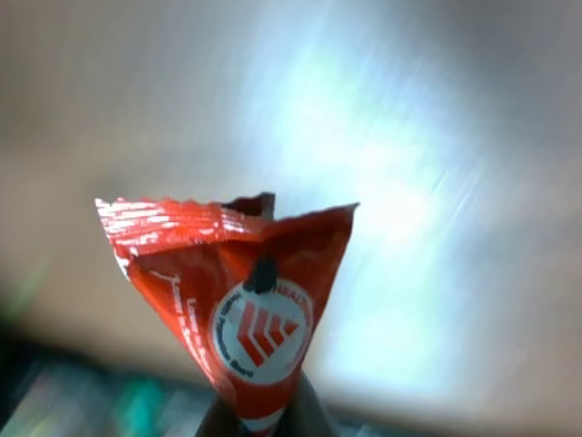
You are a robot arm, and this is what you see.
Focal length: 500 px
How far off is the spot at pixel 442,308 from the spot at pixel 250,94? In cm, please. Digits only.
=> 16
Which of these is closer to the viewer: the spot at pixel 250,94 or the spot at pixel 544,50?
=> spot at pixel 544,50
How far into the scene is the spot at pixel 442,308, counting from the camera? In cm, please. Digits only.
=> 28
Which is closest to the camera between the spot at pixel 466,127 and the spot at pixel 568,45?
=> spot at pixel 568,45
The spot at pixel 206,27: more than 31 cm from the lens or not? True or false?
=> False.
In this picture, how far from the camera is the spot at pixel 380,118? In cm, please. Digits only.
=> 21
